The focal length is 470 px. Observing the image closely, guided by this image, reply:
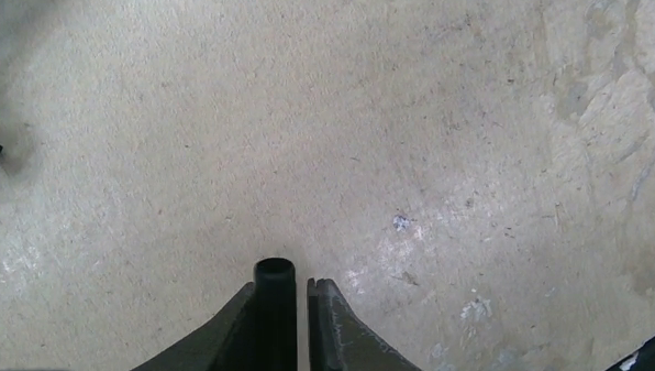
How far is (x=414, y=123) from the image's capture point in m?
0.168

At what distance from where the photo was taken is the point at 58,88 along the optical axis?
14.6 centimetres

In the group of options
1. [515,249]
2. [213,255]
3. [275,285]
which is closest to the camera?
[275,285]

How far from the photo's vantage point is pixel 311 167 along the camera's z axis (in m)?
0.162

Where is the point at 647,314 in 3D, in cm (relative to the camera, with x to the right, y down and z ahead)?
(13.0, 5.2, 19.0)

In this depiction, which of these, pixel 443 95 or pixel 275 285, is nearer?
pixel 275 285

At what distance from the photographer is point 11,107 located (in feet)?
0.472

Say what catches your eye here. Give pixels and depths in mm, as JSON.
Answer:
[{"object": "black marker cap", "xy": [277, 327], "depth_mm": 136}]

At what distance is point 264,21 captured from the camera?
157mm

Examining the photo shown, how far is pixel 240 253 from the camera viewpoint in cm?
15.9

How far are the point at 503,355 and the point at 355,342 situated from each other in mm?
113

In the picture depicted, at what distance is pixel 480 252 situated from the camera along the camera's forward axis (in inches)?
6.90

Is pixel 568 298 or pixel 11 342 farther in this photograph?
pixel 568 298

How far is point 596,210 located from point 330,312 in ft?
0.424

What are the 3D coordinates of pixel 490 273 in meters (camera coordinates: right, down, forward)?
(0.061, 0.033, 0.177)

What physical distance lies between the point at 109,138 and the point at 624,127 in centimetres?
18.7

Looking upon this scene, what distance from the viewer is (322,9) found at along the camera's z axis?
0.161m

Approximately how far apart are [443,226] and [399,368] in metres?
0.099
